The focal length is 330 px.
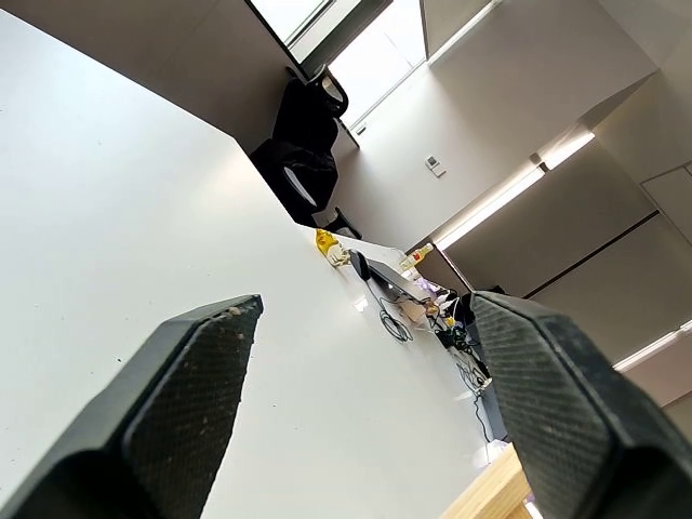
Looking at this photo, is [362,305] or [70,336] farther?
[362,305]

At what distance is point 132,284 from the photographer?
0.264m

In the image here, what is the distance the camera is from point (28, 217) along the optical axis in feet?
0.740

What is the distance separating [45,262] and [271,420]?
8.02 inches

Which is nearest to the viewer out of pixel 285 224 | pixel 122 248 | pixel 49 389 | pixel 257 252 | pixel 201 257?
pixel 49 389

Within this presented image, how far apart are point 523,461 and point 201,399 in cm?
7.2

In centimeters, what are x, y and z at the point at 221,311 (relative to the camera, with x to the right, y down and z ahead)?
(-3.3, 0.7, 8.0)

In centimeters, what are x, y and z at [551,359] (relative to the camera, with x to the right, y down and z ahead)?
(3.7, 1.5, 6.2)

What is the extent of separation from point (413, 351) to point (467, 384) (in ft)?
1.522

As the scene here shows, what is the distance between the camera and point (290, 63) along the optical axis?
1.436 m

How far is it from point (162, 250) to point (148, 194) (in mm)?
83

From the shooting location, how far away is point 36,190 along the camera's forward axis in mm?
244

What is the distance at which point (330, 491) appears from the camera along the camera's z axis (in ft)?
0.979

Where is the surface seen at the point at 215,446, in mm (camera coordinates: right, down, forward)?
(-32, 37, 74)

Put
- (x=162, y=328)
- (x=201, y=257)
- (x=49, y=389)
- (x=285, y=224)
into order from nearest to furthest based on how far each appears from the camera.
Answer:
(x=162, y=328)
(x=49, y=389)
(x=201, y=257)
(x=285, y=224)

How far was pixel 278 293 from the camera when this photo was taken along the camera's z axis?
45.2cm

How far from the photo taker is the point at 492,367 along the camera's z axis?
0.090 m

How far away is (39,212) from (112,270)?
0.198 feet

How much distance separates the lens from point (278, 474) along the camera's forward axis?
0.863ft

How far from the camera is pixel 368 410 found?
0.453 meters

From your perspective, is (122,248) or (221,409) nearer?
(221,409)

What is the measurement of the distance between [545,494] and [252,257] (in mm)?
439

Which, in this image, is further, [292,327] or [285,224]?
[285,224]
